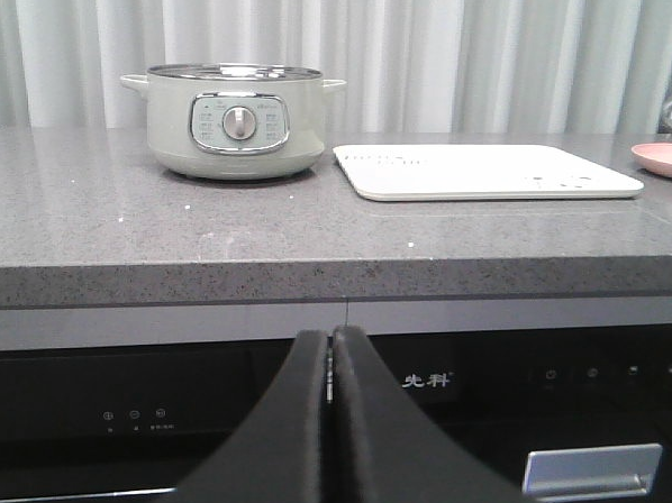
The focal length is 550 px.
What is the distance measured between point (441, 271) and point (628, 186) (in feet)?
1.162

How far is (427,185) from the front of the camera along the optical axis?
72.9cm

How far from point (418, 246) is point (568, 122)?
2.699 ft

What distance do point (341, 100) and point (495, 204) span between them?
54.2 centimetres

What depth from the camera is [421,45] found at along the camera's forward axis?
3.562 ft

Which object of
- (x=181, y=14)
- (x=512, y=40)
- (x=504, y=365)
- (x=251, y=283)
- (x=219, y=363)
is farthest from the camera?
(x=512, y=40)

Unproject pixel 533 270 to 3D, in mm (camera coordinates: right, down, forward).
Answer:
(187, 17, 535)

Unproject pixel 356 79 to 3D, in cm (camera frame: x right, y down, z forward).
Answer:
(4.2, -34.6, 110.2)

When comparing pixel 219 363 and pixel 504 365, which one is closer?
pixel 219 363

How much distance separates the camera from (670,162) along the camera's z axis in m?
0.880

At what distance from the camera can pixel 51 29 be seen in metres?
1.006

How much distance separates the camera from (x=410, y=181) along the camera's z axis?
0.748 meters

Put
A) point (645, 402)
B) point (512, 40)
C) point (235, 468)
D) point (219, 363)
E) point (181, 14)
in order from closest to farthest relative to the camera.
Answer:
point (235, 468) < point (219, 363) < point (645, 402) < point (181, 14) < point (512, 40)

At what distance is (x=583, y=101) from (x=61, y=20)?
1.055 m

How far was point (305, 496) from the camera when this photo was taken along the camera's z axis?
2.50 inches

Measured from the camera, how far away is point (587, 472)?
26.08 inches

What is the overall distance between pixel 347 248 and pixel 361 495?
18.29 inches

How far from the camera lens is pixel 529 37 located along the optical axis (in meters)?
1.108

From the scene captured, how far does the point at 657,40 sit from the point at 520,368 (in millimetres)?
933

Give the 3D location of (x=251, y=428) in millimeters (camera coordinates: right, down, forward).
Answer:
(-12, 25, 81)

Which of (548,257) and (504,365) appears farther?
(504,365)

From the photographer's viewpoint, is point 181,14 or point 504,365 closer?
point 504,365

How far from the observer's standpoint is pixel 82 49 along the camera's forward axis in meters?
1.045
